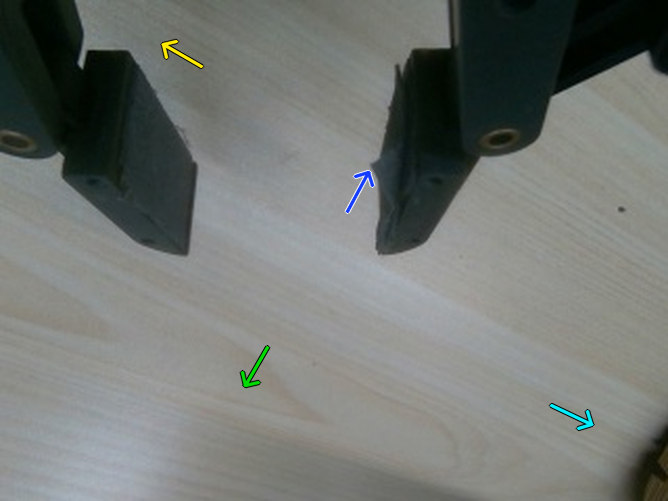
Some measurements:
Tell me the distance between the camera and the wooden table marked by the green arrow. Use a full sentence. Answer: Seen from the camera, the wooden table marked by the green arrow lies at a depth of 171 millimetres.
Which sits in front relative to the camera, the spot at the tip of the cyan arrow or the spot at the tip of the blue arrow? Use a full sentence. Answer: Comparing the spot at the tip of the cyan arrow with the spot at the tip of the blue arrow, the nearer to the camera is the spot at the tip of the blue arrow.
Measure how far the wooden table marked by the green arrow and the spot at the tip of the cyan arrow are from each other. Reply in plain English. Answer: Straight-line distance, the wooden table marked by the green arrow to the spot at the tip of the cyan arrow: 156 millimetres.
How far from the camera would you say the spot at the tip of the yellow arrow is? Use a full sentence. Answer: The spot at the tip of the yellow arrow appears at a camera distance of 121 millimetres.
